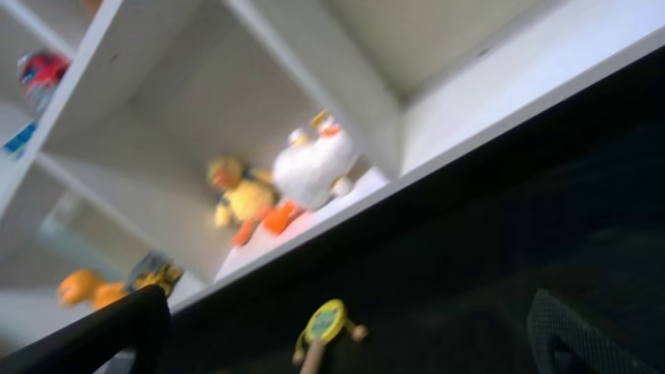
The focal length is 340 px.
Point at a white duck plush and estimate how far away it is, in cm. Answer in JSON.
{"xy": [315, 162], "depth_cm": 34.9}
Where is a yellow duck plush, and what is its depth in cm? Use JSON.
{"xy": [243, 183], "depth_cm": 50.0}
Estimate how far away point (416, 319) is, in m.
0.299
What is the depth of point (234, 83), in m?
0.467
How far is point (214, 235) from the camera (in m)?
0.509
